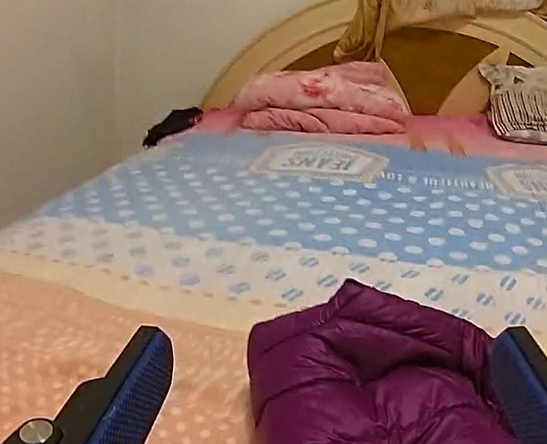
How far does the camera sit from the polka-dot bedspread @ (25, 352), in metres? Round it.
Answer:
It's 0.48 metres away.
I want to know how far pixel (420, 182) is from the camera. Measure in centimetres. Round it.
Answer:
About 106 centimetres.
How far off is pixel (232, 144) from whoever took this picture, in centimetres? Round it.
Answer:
Pixel (232, 144) sits about 136 centimetres away.
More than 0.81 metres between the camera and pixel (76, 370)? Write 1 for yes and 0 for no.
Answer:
0
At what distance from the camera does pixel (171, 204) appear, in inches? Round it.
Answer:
Approximately 36 inches.
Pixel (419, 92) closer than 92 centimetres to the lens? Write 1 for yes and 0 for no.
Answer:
0
